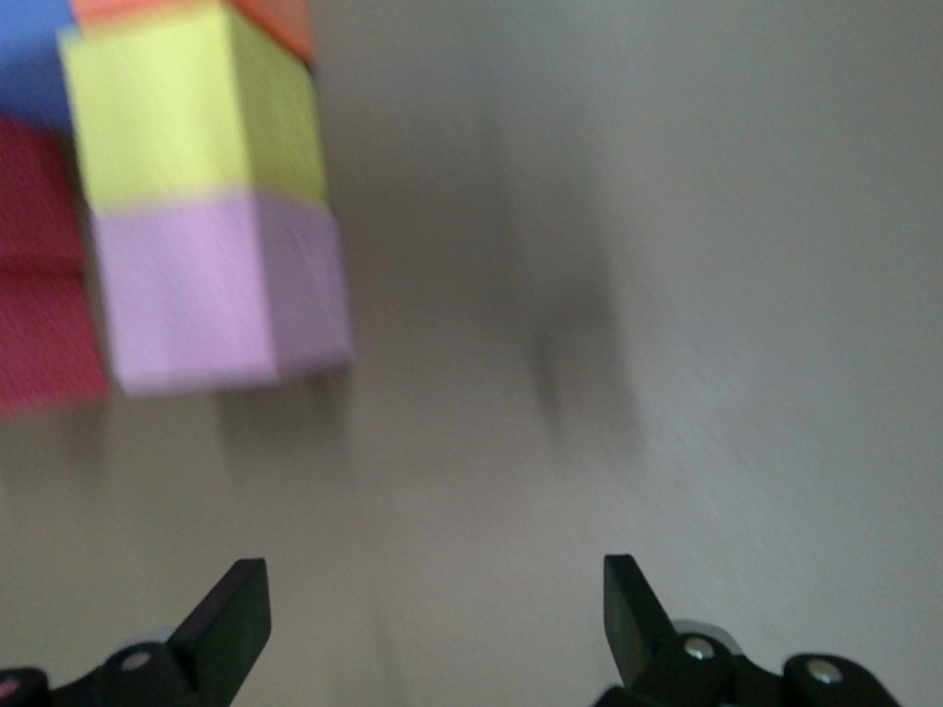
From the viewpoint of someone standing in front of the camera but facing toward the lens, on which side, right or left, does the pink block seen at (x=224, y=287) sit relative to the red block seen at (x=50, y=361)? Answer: left
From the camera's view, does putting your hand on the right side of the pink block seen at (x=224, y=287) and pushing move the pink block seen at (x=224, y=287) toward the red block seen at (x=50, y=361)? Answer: yes
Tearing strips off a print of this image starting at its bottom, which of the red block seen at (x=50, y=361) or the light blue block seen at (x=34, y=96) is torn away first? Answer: the red block
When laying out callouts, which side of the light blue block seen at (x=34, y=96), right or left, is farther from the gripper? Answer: left
